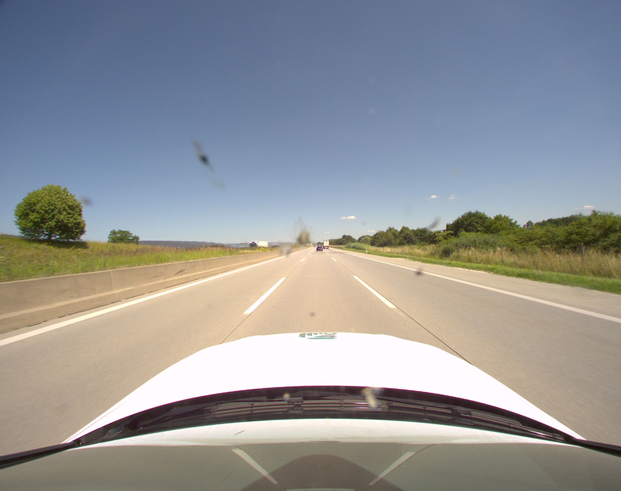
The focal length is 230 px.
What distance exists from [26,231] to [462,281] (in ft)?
153

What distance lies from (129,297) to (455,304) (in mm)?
9343

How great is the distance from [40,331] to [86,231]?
4018cm

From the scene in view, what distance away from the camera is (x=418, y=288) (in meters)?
8.11

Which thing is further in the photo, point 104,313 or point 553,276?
point 553,276

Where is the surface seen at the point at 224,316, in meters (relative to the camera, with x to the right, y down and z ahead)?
(-2.03, 1.59, 5.20)

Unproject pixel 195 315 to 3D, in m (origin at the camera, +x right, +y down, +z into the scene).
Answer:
(-2.68, 1.58, 5.21)

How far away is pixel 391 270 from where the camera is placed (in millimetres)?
13663

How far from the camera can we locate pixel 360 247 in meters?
67.9

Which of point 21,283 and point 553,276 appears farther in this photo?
point 553,276

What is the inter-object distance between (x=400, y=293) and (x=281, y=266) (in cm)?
1202

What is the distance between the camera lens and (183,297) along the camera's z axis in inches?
282

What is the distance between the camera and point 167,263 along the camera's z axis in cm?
965

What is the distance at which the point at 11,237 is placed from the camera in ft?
92.1

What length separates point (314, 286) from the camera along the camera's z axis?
337 inches

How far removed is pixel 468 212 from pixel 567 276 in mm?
61424

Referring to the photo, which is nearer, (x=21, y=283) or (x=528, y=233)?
(x=21, y=283)

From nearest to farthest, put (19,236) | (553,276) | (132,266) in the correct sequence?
(132,266) → (553,276) → (19,236)

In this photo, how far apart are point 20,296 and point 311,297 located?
6.27m

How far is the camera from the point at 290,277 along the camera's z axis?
36.6ft

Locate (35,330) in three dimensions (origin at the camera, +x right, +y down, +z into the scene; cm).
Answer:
(-533, 162, 443)

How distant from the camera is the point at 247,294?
7438 millimetres

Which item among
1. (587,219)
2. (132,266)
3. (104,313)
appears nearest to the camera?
(104,313)
